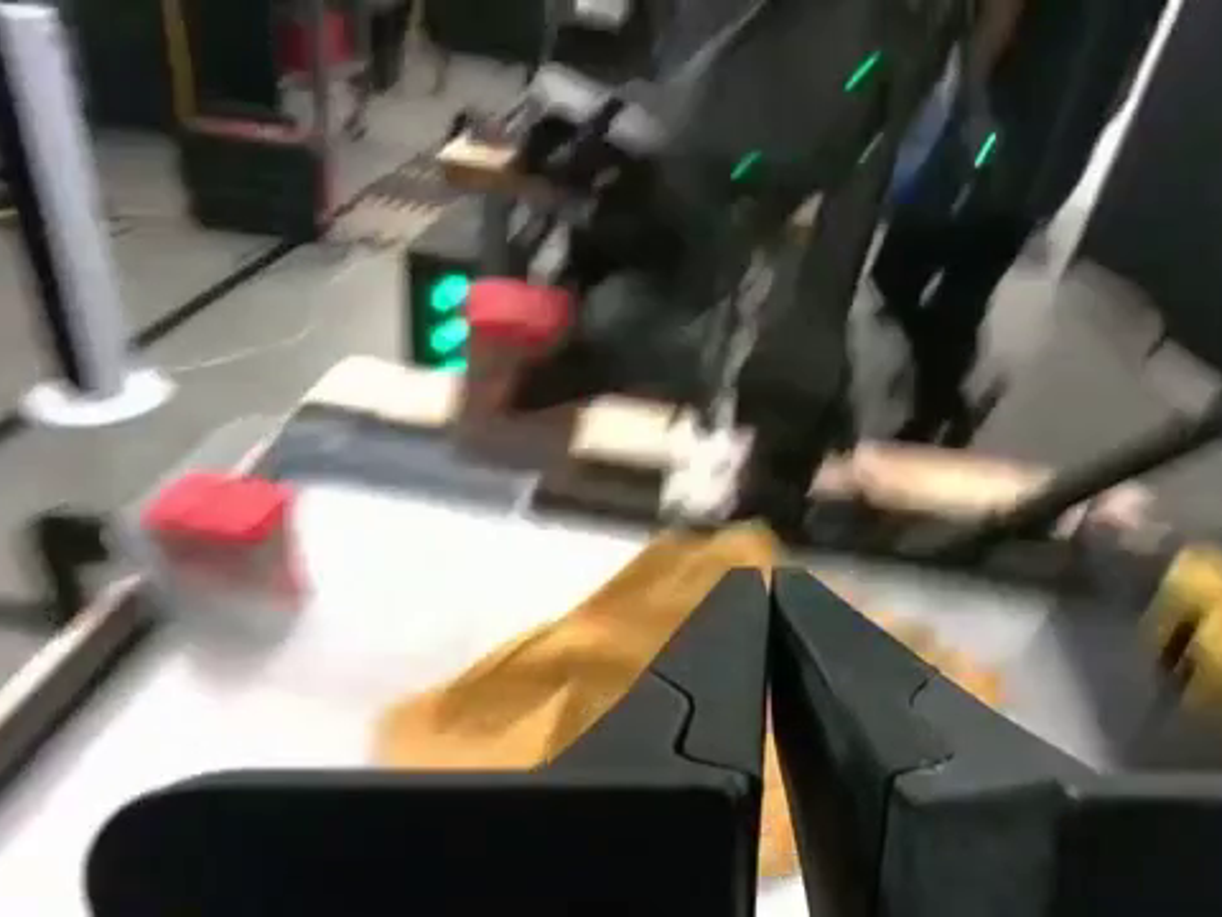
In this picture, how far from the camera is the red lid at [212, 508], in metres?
It's roughly 0.436 m from the lens.
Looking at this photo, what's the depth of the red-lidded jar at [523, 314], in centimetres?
The red-lidded jar at [523, 314] sits about 39.1 cm away.
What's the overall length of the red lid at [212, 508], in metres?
0.070 m end to end.
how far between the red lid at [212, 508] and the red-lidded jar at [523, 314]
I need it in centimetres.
approx 20.4 cm
